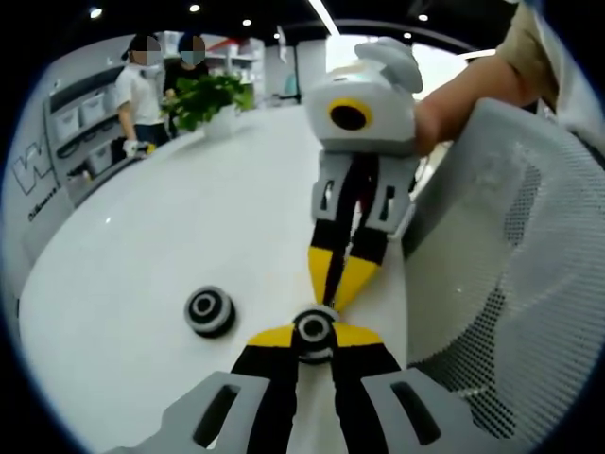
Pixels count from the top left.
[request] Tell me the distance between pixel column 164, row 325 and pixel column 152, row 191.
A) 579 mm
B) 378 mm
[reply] B) 378 mm
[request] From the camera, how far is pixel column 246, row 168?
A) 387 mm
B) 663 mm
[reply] A) 387 mm
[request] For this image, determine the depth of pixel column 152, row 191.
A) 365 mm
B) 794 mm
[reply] A) 365 mm
